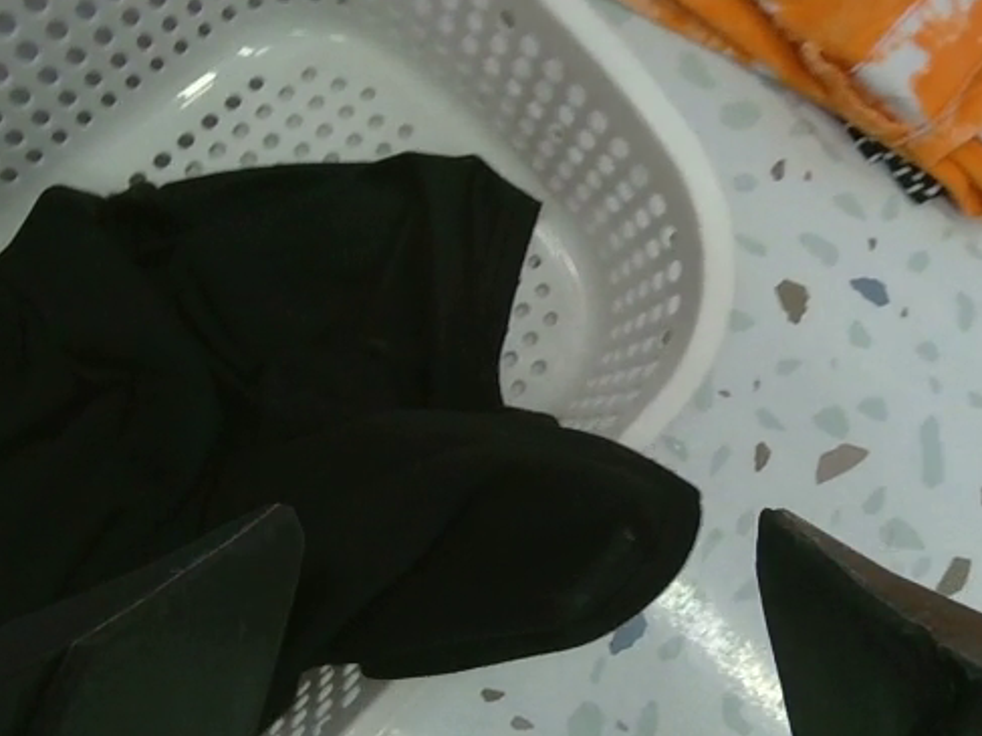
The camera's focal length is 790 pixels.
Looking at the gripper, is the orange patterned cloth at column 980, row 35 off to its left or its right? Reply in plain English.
Compared with the jaws, the orange patterned cloth at column 980, row 35 is off to the right.
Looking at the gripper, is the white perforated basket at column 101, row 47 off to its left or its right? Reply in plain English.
Compared with the jaws, the white perforated basket is off to the left.
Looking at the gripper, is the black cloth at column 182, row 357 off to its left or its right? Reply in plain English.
Compared with the jaws, the black cloth at column 182, row 357 is off to the left.
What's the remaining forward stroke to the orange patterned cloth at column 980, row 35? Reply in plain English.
The orange patterned cloth at column 980, row 35 lies ahead of the gripper tips, along the gripper axis, by 24.5 centimeters.
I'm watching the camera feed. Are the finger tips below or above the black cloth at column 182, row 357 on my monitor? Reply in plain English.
The finger tips appear below the black cloth at column 182, row 357 in the image.
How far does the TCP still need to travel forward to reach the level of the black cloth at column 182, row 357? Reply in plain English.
The gripper's remaining advance to be level with the black cloth at column 182, row 357 is 9.9 centimeters.
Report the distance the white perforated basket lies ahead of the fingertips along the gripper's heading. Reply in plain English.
Only counting the approach direction, the white perforated basket is forward of the fingertip plane by 18.8 centimeters.
